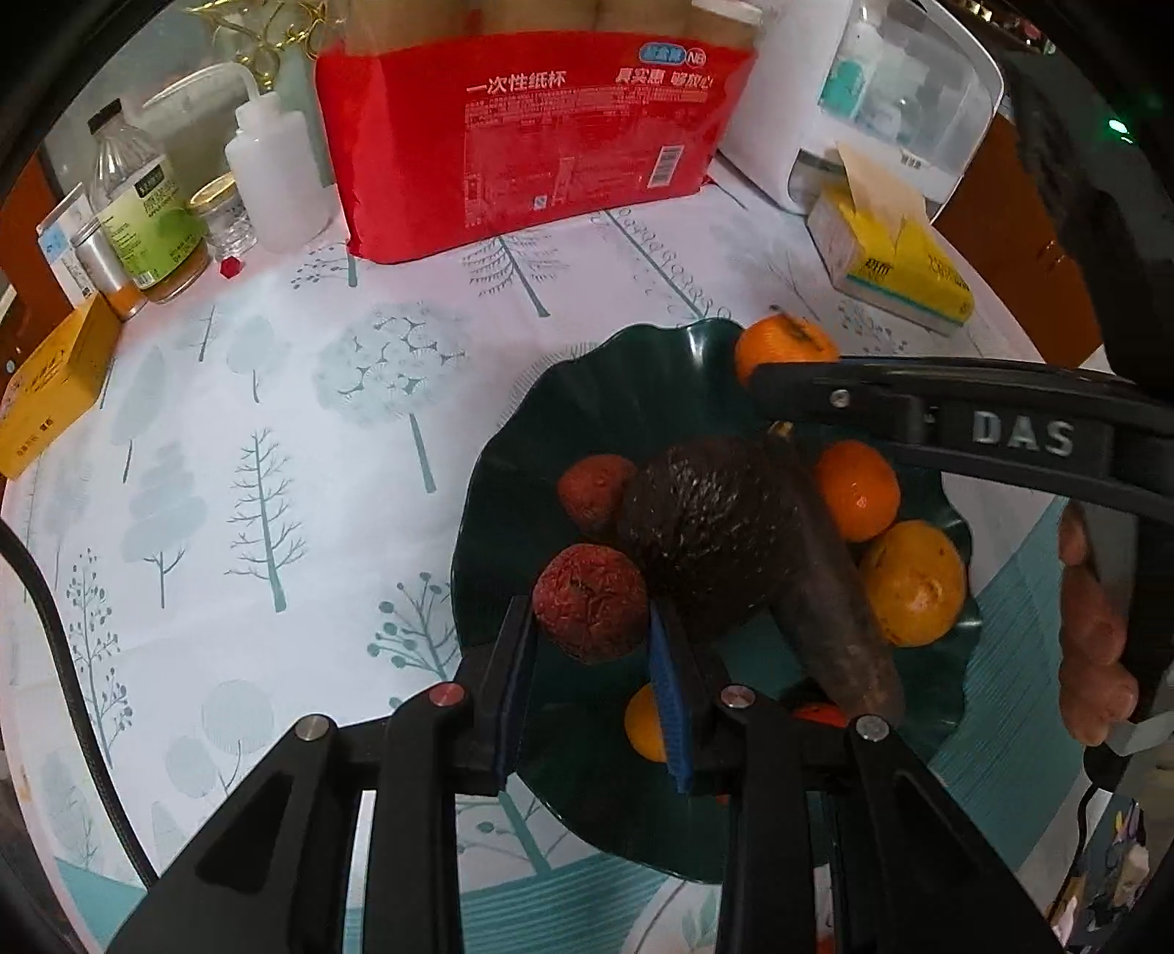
From the camera's perspective, is 'to the left of the dark red wrinkled fruit located at (588, 594)' a wrong description of where the yellow tissue pack located at (870, 230) is? -> Yes
Does moving the dark red wrinkled fruit located at (588, 594) a short way to the left in the image take it farther from the yellow tissue pack located at (870, 230)? -> Yes
Would a line sliding down from the top of the photo reach the dark red wrinkled fruit located at (588, 594) before the yellow tissue pack located at (870, 230)? -> No
If a point cloud filter discards everything nearer than a cutoff distance, which of the yellow tissue pack located at (870, 230) or the dark red wrinkled fruit located at (588, 594) could survive while the other is cut? -> The yellow tissue pack
Turn the image a quarter turn anticlockwise: which of the dark red wrinkled fruit located at (588, 594) or the yellow tissue pack located at (870, 230) is then nearer the right-hand edge? -> The dark red wrinkled fruit
